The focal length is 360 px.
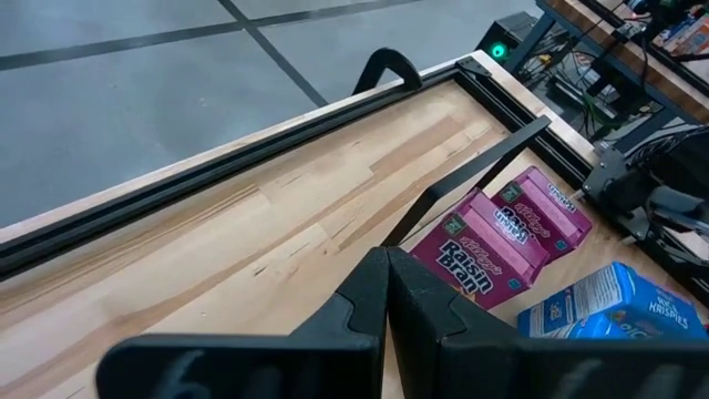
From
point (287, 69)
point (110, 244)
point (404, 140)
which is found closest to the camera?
point (110, 244)

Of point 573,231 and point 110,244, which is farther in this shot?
point 110,244

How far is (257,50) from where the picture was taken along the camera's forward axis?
6.530 feet

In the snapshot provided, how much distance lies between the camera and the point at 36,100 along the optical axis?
1360mm

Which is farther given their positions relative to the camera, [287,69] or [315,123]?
[287,69]

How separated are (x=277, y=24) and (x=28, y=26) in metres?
1.18

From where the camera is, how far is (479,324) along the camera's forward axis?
0.203 feet

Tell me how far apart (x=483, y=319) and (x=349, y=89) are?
83.76 inches

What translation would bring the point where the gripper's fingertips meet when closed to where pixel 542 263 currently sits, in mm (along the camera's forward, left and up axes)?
(147, -123, -24)

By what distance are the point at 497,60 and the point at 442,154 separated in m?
1.80

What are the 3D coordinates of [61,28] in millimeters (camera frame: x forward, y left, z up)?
(1598, 1329, 785)

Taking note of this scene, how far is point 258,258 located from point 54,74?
5.488 feet

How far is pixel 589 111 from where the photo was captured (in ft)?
7.76

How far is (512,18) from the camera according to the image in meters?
2.07

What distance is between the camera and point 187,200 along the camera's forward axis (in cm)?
37.4

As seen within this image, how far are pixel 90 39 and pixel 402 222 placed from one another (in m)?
2.00

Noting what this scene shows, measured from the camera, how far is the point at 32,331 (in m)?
0.27

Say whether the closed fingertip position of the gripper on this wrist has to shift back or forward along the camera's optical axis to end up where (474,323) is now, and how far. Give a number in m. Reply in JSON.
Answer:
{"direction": "back", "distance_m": 0.047}

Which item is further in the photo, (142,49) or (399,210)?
(142,49)

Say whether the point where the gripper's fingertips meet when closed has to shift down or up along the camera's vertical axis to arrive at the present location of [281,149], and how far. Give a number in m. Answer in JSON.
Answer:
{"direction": "up", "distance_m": 0.086}

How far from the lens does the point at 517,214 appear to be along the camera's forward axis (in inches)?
12.20

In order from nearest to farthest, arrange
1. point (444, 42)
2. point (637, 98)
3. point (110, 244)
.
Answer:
point (110, 244) < point (637, 98) < point (444, 42)

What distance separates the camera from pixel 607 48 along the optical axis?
134.3cm

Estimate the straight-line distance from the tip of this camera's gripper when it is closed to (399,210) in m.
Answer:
0.36

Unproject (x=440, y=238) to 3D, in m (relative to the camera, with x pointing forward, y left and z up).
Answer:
(0.277, -0.064, -0.028)

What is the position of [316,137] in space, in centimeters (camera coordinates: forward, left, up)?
(48.6, 5.5, 8.8)

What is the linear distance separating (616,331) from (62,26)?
7.294 feet
